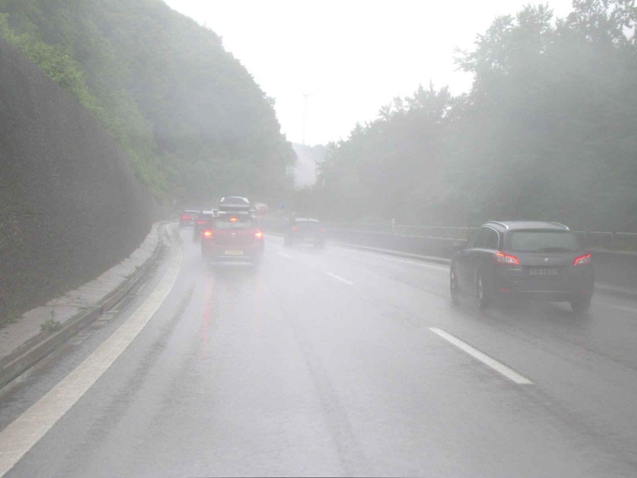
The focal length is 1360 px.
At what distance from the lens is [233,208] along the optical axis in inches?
1462

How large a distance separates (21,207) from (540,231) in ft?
25.2

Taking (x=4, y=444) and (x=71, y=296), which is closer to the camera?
(x=4, y=444)

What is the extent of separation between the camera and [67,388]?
462 inches

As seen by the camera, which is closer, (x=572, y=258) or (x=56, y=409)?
(x=56, y=409)

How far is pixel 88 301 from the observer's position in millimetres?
21177

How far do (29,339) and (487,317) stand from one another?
7.97m

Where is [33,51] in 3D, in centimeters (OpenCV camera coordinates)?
(-619, -404, 2955)

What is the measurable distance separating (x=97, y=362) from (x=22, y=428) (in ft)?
14.2

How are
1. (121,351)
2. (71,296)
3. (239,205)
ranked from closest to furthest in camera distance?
(121,351) → (71,296) → (239,205)

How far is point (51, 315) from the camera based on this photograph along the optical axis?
59.9 ft

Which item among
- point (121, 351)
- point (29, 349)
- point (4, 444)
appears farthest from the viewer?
point (121, 351)

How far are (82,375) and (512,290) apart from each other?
364 inches

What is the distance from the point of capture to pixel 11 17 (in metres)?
32.6

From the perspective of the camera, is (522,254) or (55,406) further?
(522,254)

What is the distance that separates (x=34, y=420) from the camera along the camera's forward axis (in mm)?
10057

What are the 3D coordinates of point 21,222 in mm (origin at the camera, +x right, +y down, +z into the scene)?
(-4083, -234, 18711)

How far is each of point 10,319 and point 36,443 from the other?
6.84 m

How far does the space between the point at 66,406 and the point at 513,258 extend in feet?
35.4

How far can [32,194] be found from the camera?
2047 cm

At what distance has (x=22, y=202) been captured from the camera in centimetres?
1915

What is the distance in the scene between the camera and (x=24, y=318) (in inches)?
657

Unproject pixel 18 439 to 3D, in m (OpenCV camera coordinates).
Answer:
(-2.02, 1.34, 9.18)
